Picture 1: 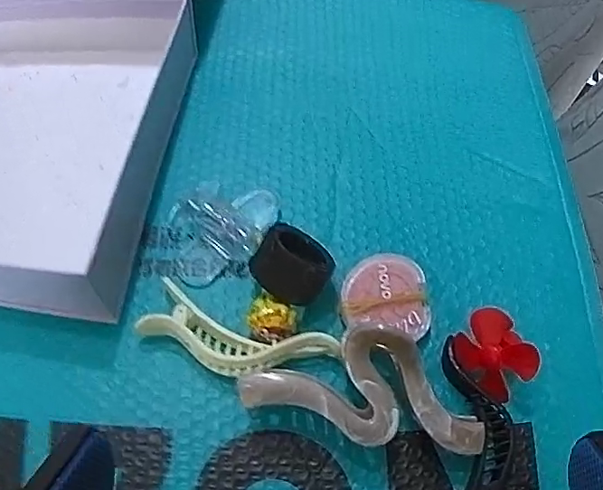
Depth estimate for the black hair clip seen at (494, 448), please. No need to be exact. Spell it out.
two hundred seventy-four millimetres
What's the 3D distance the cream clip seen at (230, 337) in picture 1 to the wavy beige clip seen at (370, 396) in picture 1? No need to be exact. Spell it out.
eighty-one millimetres
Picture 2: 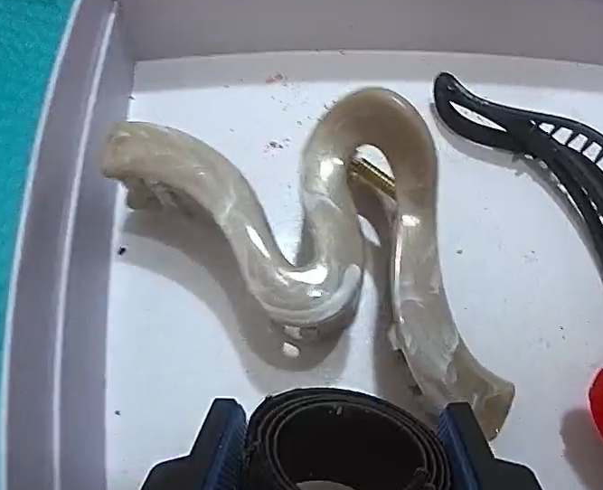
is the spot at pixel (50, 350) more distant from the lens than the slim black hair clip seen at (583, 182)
no
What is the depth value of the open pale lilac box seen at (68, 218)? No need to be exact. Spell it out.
one hundred thirty-three millimetres
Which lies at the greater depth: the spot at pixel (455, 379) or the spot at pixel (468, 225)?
the spot at pixel (468, 225)
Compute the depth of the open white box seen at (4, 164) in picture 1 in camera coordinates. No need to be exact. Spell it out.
three hundred fifty-six millimetres
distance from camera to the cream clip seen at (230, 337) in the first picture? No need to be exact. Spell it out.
two hundred eighty-nine millimetres
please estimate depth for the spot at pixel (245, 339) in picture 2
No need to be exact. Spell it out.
one hundred fifty-six millimetres
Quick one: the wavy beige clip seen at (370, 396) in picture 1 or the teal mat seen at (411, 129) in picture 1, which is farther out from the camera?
the teal mat
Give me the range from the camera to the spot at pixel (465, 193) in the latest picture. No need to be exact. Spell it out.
one hundred seventy-seven millimetres
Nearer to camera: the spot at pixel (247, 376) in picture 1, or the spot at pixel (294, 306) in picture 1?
the spot at pixel (247, 376) in picture 1
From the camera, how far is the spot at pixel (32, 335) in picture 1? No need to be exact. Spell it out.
three hundred millimetres
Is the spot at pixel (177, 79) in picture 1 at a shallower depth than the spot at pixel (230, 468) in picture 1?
no
